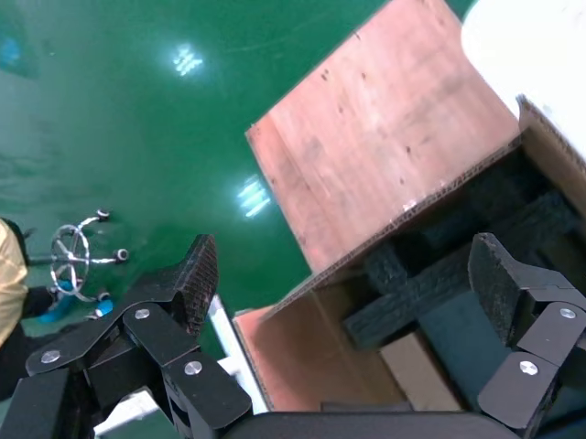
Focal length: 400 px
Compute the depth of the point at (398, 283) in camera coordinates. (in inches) Somewhere near 16.3 in.
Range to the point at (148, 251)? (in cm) Estimated at 98.2 cm.
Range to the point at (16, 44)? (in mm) Approximately 1158 mm.
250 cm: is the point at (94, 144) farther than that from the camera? no
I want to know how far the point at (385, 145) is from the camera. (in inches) Close to 18.0 in.
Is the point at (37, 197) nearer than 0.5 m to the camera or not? no
